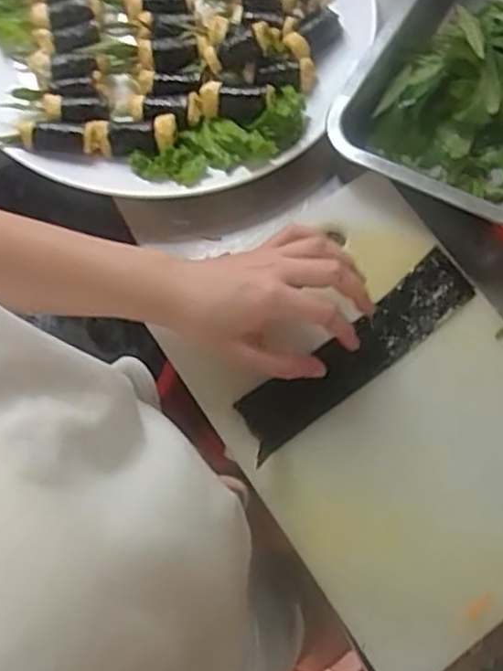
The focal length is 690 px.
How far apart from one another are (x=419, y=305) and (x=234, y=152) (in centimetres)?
18.3

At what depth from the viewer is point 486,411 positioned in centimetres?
46.7

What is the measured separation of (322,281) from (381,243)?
0.249 feet

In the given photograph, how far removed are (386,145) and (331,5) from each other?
12.4 centimetres

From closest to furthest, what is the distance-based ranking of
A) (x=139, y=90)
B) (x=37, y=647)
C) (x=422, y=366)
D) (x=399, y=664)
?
(x=37, y=647) < (x=399, y=664) < (x=422, y=366) < (x=139, y=90)

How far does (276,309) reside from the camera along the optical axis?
44.0cm

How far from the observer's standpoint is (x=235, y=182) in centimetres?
52.4

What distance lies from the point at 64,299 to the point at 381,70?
0.319 m

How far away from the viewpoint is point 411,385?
481 mm

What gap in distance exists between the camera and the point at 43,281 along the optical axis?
445mm

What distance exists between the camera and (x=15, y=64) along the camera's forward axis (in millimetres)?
568

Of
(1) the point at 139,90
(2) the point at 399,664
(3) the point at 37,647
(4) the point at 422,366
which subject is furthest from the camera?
(1) the point at 139,90

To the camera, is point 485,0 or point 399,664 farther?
point 485,0

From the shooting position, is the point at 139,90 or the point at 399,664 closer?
the point at 399,664

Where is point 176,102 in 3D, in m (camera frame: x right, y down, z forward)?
(-0.056, -0.183, 0.544)

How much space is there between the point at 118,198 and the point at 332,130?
0.566ft

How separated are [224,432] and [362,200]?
8.08 inches

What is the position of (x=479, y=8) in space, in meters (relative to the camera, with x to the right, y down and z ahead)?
(0.204, -0.290, 0.583)

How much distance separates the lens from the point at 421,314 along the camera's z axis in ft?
1.629

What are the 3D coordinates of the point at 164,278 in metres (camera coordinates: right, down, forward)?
(-0.053, -0.037, 0.450)

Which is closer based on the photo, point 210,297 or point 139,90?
point 210,297

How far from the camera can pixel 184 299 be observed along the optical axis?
0.444 metres

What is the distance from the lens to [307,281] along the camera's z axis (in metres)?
0.445
